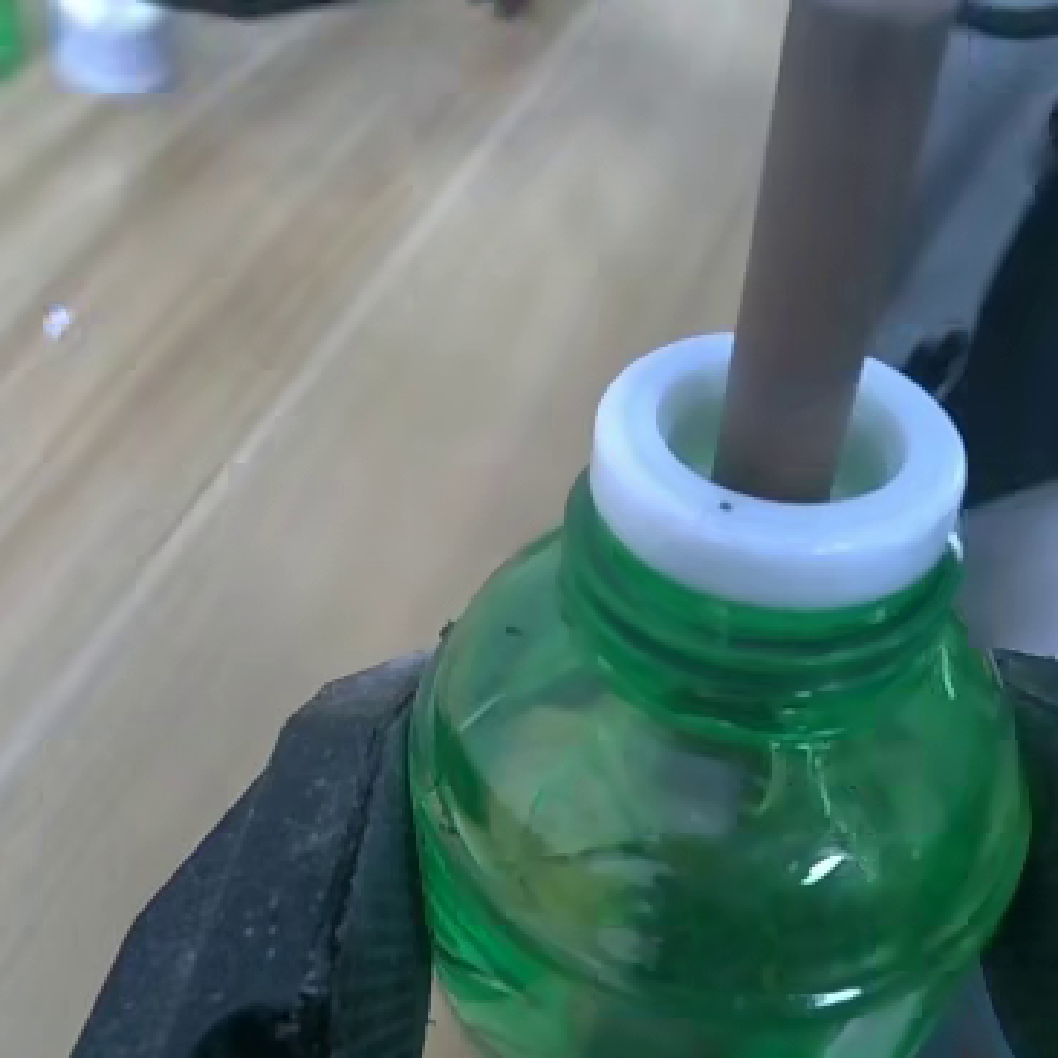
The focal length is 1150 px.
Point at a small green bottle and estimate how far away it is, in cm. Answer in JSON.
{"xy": [724, 805], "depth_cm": 6.7}
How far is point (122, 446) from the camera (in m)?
0.230
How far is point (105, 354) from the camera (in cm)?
24.0
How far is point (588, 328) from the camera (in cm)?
28.3
